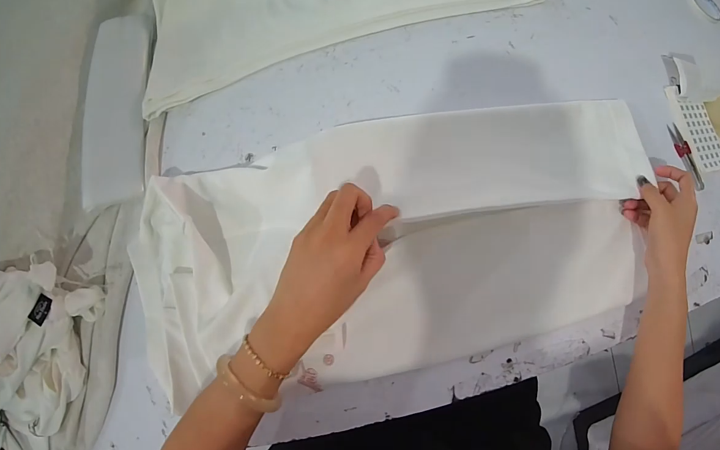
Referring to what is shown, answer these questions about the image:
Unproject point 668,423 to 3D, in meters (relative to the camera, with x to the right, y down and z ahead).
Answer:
(0.294, 0.194, 0.236)

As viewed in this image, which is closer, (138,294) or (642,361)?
(642,361)

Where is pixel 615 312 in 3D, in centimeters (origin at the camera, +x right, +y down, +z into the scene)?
(28.9, 9.6, 34.9)

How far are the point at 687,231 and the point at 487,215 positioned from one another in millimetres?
222

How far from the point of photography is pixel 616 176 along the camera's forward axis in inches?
14.12

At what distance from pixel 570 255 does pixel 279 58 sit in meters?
0.429

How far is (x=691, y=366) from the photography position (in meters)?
0.891

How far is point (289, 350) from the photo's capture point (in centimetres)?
29.0

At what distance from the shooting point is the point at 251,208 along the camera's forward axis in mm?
397

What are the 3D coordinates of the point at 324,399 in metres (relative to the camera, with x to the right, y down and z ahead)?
(-0.045, 0.183, 0.372)

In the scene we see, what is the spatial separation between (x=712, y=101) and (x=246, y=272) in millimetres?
666

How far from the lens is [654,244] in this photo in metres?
0.296

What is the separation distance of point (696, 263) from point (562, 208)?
0.746ft

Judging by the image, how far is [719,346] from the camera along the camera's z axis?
0.883 metres

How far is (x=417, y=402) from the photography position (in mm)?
359

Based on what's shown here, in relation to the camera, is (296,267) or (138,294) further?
(138,294)

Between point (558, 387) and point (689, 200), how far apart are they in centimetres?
97.8

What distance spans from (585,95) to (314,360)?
452mm

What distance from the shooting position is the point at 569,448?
0.948 meters

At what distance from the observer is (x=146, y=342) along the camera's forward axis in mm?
397
